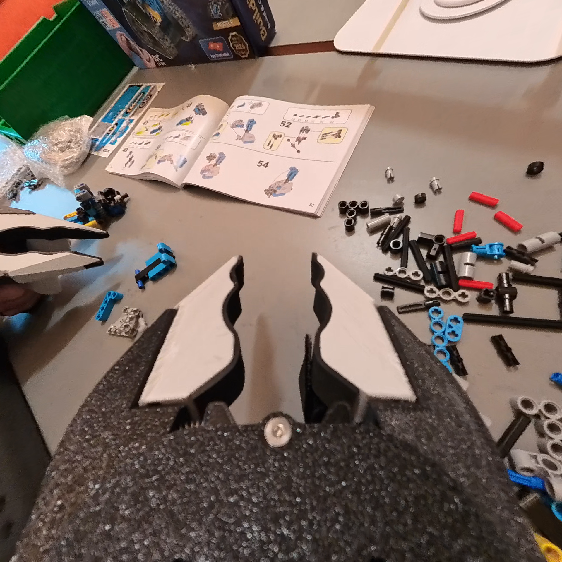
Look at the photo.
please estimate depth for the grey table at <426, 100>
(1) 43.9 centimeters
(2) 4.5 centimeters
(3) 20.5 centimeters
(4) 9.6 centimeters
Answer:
(3) 20.5 centimeters
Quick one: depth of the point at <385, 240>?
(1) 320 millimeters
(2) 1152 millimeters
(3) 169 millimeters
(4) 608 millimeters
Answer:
(3) 169 millimeters
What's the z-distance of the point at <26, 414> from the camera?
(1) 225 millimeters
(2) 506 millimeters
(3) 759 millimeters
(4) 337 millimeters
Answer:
(1) 225 millimeters
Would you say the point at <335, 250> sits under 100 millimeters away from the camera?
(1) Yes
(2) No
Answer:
(2) No
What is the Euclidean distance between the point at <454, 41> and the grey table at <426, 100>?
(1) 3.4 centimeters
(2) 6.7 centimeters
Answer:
(2) 6.7 centimeters
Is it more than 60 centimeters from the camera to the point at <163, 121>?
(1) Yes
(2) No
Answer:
(2) No
